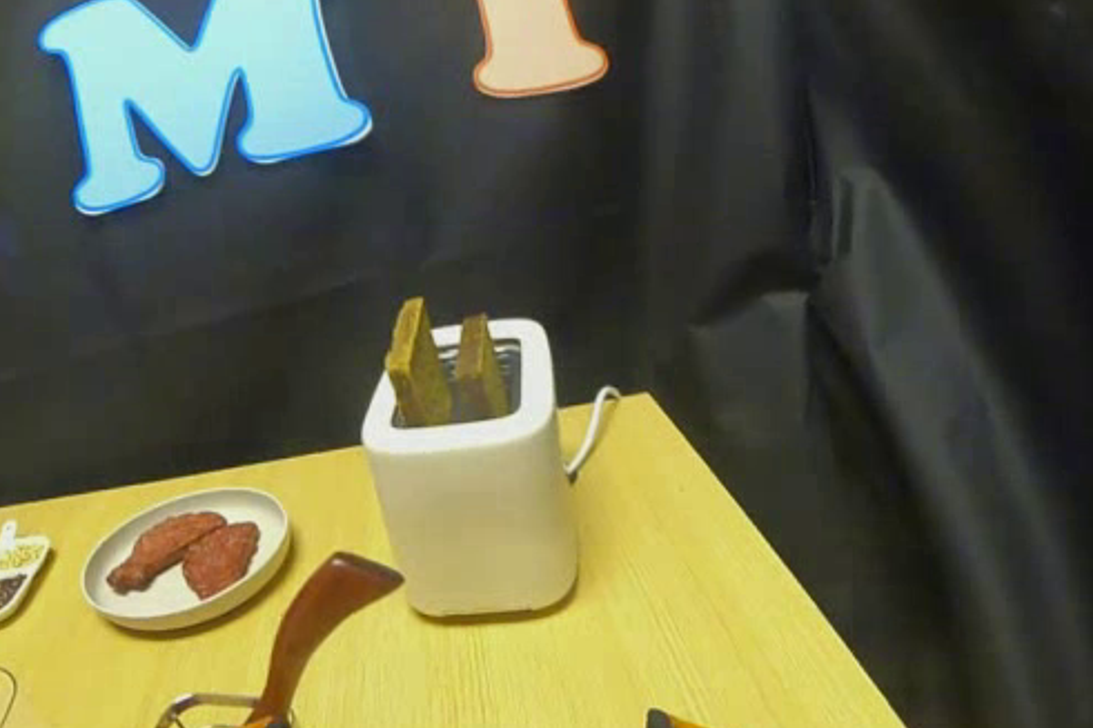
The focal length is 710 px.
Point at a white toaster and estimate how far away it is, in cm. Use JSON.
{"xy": [466, 479], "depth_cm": 16.3}
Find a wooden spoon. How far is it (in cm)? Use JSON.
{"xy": [357, 579], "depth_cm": 10.2}
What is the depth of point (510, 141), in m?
0.289
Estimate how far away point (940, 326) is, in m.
0.265
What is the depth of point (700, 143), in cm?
29.4
